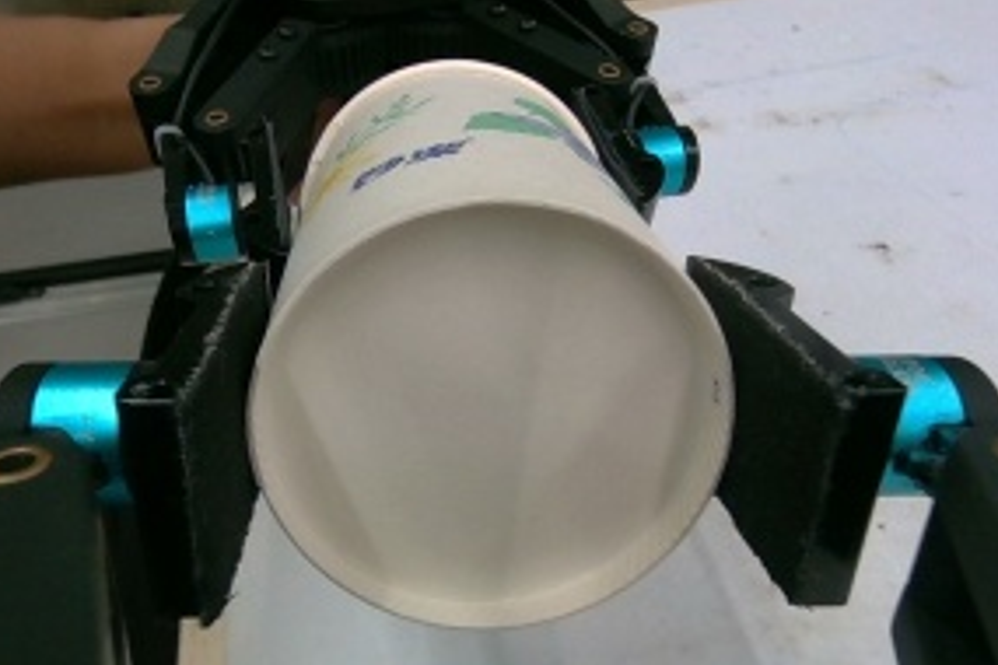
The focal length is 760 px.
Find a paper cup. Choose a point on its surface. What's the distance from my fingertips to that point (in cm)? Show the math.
Where the fingertips would meet: at (475, 404), depth: about 11.2 cm
Paper cup: at (491, 407), depth: about 8.3 cm
Ahead = object depth - fingertip depth = 8.3 - 11.2 = -2.9 cm
Right of the fingertips: about -0.1 cm
Down from the fingertips: about -0.1 cm
Distance = sqrt(ahead^2 + right^2 + down^2) = sqrt((-2.9)^2 + (-0.1)^2 + (-0.1)^2) = 2.9 cm
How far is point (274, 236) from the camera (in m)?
0.144
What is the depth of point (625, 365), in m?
0.082
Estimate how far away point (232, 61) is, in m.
0.183
